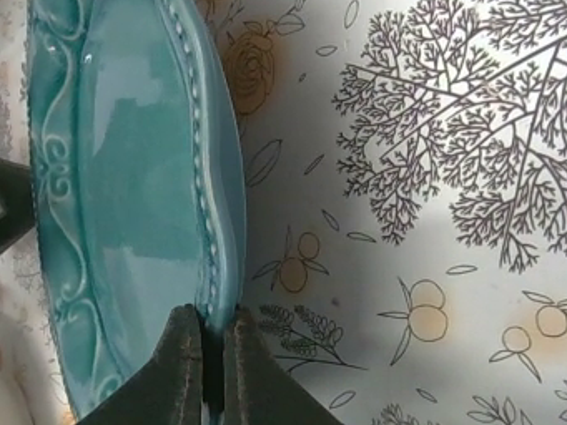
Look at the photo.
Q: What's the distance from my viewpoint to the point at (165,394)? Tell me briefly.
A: The point at (165,394) sits about 9.0 cm away.
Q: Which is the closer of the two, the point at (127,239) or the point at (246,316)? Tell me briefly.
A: Should be the point at (246,316).
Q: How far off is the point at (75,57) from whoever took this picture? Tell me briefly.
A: Depth: 25.6 cm.
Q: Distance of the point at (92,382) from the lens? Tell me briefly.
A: It's about 25.3 cm away.
